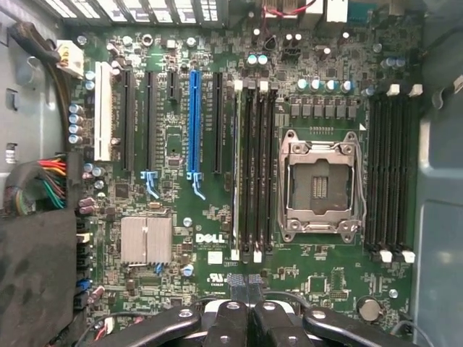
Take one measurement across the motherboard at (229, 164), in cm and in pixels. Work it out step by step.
True span ≈ 30.6 cm
Endpoints: (84, 159), (413, 172)
Span in pixels = √((413 - 84)² + (172 - 159)²) = 329 px
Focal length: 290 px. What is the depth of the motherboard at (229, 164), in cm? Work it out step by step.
Depth = focal length × true span / span in pixels = 290 × 30.6 / 329 = 27.0 cm
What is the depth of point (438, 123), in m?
0.245
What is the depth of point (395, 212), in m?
0.263
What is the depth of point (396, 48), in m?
0.262
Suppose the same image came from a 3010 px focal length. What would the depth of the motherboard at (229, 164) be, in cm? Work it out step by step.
Depth = focal length × true span / span in pixels = 3010 × 30.6 / 329 = 280.0 cm
